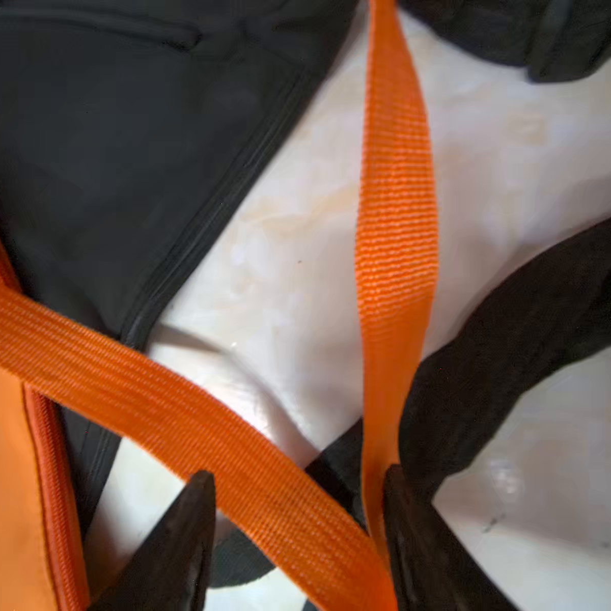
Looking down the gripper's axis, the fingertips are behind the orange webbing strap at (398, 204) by 0.04 m.
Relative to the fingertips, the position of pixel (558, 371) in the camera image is higher.
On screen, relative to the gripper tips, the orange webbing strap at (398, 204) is higher.
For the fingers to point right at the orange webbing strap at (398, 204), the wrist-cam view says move up.
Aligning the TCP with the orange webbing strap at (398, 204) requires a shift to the right.
